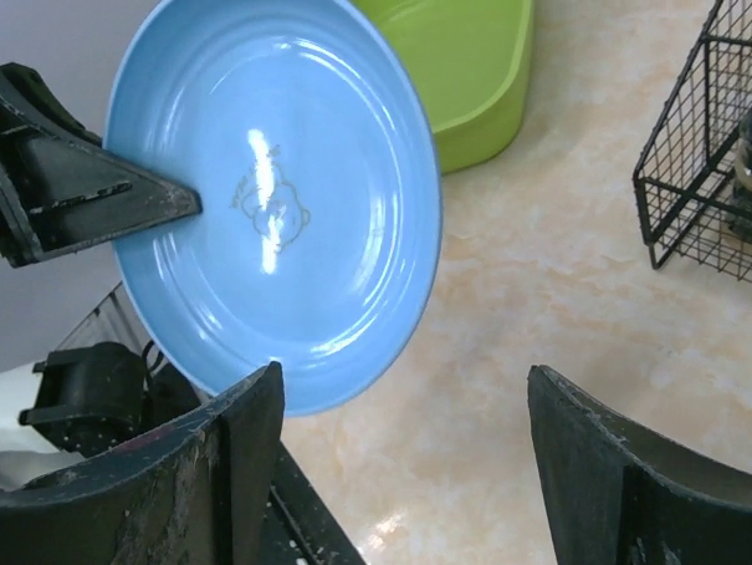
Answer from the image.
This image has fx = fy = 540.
> can u tell if the blue plate seen at (267, 111) is left or right of gripper
left
> How far ahead of the fingertips, along the gripper's axis, is the blue plate seen at (267, 111)? Use cm.
around 15.1 centimetres
